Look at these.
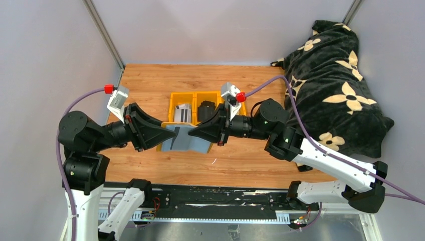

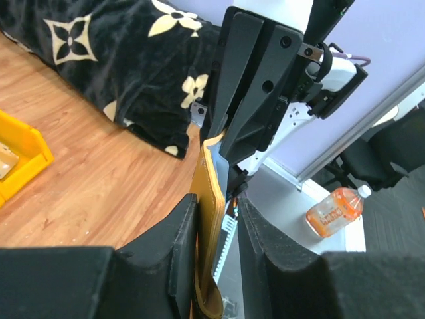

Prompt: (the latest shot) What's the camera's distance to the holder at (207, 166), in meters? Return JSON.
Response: {"answer_m": 0.138}

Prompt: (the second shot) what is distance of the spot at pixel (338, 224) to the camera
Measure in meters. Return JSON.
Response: {"answer_m": 0.806}

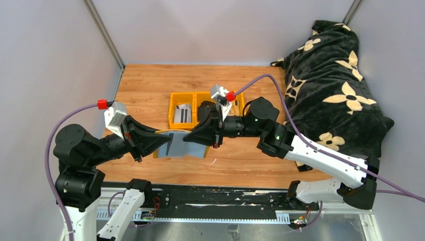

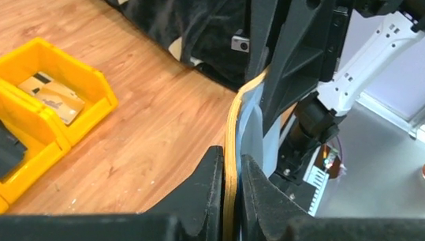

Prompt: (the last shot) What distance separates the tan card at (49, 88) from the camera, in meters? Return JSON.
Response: {"answer_m": 0.645}

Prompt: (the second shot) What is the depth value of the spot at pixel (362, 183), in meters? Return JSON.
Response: {"answer_m": 2.569}

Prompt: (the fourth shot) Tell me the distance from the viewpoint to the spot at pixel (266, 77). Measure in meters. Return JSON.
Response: {"answer_m": 0.182}

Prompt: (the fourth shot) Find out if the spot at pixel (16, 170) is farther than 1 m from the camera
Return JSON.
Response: {"answer": false}

